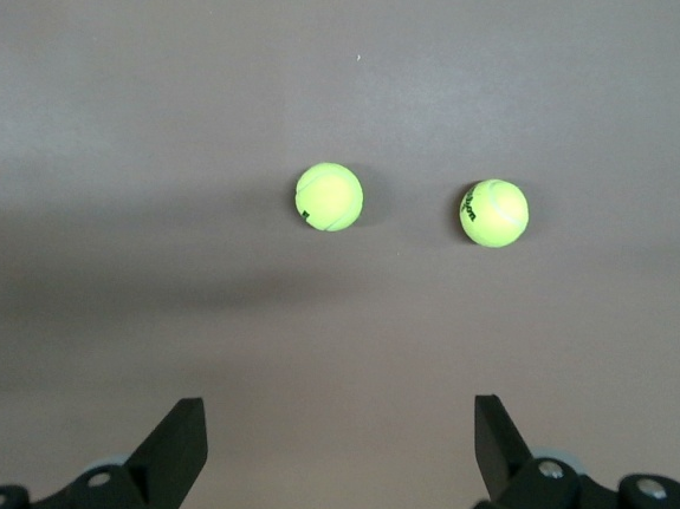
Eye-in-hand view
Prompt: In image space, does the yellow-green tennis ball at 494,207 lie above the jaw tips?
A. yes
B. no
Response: A. yes

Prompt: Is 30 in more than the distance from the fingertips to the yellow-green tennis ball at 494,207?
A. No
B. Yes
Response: B. Yes

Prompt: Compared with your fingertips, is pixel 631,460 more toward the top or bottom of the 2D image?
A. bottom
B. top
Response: A. bottom

